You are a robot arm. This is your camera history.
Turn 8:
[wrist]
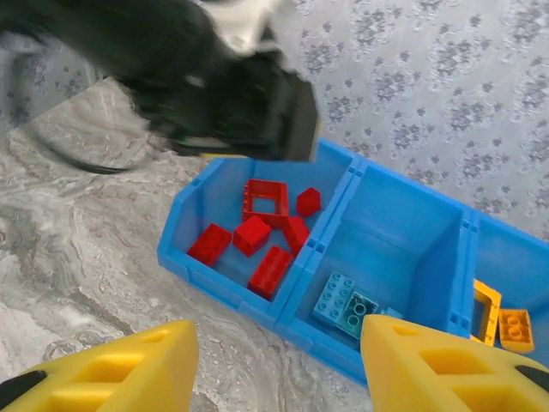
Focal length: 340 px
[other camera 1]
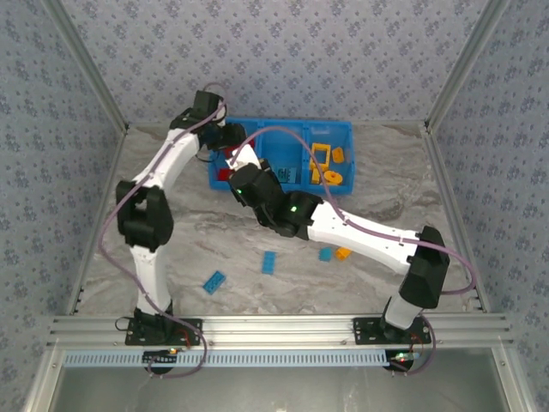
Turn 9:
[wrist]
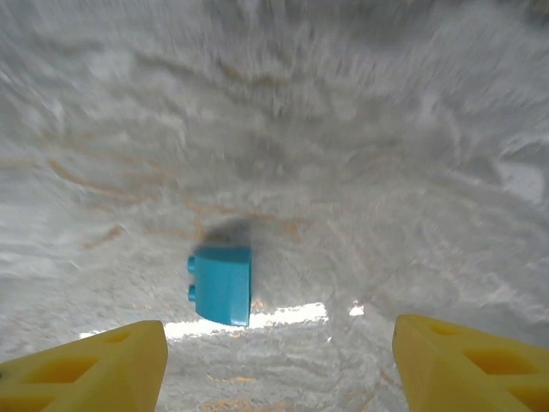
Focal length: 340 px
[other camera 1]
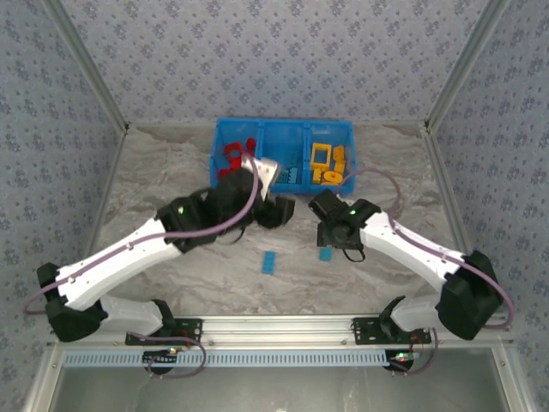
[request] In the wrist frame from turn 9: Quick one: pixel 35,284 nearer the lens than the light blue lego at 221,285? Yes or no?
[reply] no
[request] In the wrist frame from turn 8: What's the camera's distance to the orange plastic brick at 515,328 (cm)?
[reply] 42
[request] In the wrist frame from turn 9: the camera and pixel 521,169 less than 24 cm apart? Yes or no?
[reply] yes
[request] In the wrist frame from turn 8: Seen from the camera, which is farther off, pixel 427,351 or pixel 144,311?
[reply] pixel 144,311
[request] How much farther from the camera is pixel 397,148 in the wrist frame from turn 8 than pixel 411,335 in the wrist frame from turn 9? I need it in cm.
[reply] 47
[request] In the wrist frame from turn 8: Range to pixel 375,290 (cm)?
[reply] 45
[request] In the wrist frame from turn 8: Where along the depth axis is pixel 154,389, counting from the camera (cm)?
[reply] 6
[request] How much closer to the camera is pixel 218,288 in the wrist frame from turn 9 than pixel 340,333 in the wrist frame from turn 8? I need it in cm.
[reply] 23
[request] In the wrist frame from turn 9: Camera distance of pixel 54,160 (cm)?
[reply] 18
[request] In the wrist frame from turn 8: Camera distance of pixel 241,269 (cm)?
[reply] 43
